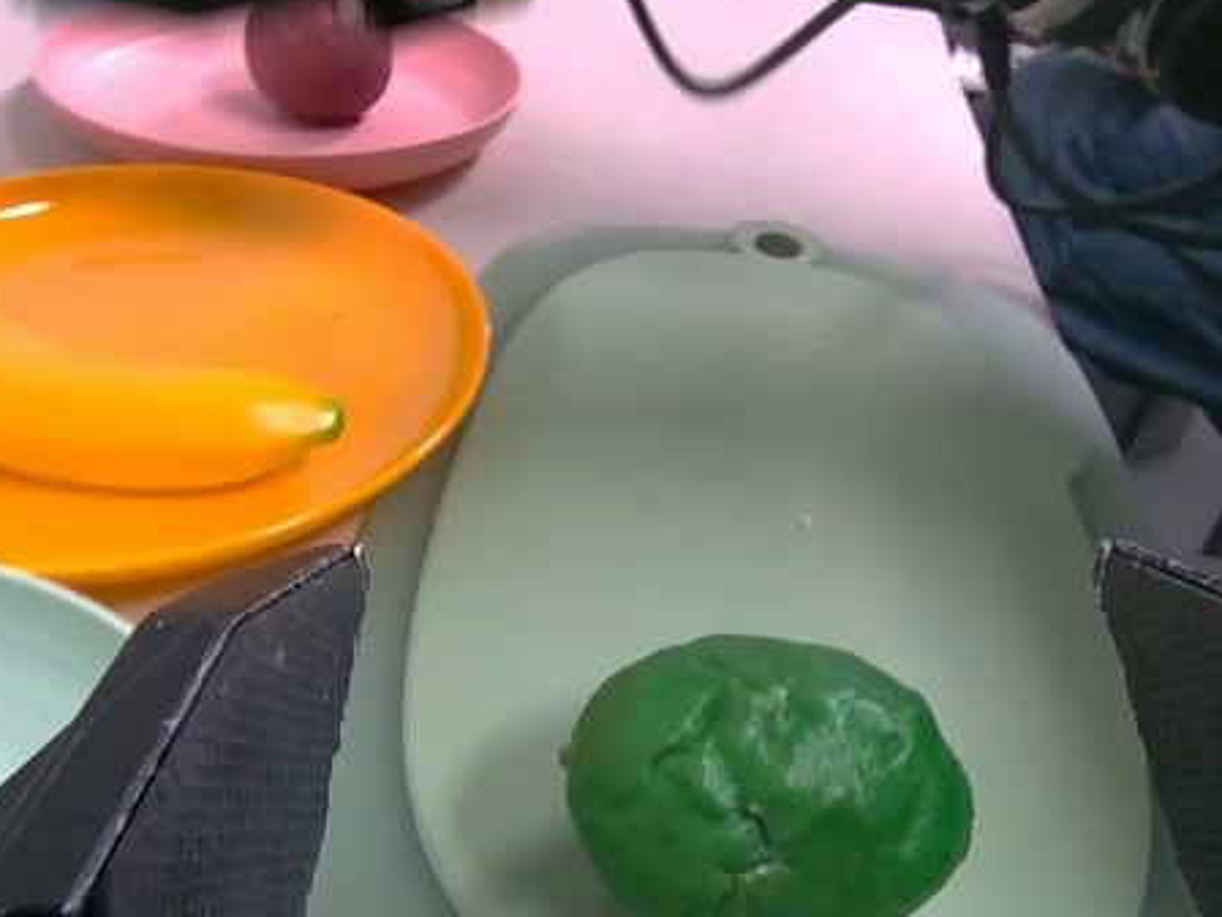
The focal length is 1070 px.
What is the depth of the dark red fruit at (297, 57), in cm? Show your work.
Real size ≈ 5.8 cm
Edge pixels: (246, 57), (393, 57)
Size in the image = 393 - 246 = 147 px
Depth = focal length × real size / size in the image = 1070 × 5.8 / 147 = 42.2 cm
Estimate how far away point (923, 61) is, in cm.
66.2
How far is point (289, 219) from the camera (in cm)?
36.2
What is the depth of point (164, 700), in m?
0.067
